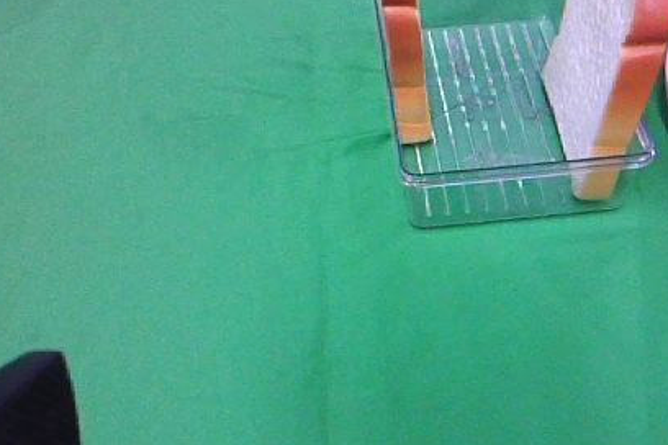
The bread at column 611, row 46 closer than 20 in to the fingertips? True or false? true
